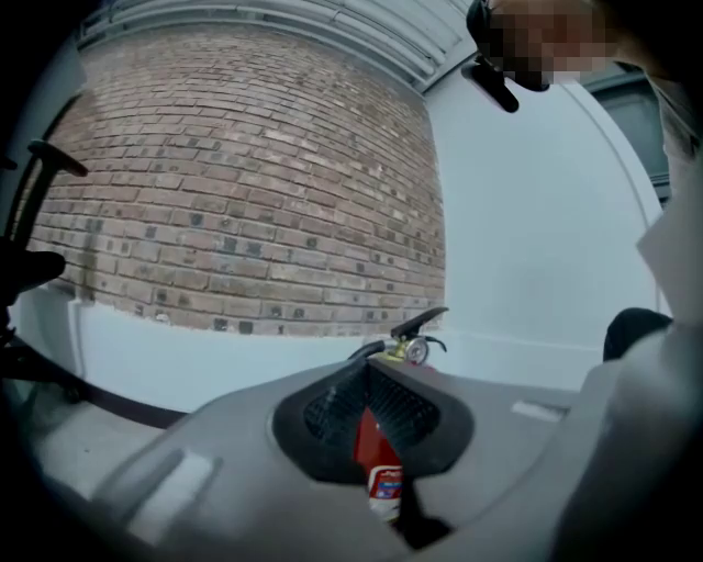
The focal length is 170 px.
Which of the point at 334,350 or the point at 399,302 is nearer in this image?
the point at 334,350

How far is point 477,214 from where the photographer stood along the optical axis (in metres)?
0.778

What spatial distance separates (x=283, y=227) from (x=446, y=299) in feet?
2.937

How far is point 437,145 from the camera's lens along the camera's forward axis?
100.6cm

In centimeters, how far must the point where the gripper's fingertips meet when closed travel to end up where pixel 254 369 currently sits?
47.2

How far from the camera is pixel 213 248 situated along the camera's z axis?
38.8 cm

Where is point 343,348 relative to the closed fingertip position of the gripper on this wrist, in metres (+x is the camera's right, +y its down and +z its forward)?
(-0.053, 0.192, 0.446)

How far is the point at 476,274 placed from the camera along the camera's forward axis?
766 millimetres

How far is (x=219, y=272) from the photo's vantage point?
0.395 m

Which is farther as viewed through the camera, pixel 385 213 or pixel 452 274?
pixel 452 274

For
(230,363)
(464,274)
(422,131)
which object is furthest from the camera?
(422,131)

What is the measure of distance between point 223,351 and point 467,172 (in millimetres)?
1461

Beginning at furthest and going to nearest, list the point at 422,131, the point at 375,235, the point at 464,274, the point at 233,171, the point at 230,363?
the point at 422,131 > the point at 464,274 > the point at 375,235 > the point at 233,171 > the point at 230,363

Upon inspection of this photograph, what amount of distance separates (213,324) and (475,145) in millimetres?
1602

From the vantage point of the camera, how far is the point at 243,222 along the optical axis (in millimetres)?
432

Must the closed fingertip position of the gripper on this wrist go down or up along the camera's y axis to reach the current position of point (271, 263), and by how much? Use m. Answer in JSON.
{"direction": "up", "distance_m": 0.099}

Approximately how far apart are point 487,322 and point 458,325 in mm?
156

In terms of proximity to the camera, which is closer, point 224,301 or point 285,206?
point 224,301

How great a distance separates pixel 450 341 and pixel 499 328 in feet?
0.855

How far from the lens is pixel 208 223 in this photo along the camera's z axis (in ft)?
1.242

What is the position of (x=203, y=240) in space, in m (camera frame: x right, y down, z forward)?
(-0.440, -0.110, 0.373)

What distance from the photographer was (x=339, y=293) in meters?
0.578

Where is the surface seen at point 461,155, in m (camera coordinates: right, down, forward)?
(0.713, -0.837, 0.849)

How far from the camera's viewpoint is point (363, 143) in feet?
2.204

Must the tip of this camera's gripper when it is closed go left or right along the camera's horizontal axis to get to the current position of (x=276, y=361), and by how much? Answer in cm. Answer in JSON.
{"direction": "left", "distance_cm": 24.8}

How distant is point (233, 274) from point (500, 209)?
119.8 cm

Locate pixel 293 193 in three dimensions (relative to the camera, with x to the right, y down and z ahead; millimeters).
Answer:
(-214, -293, 512)
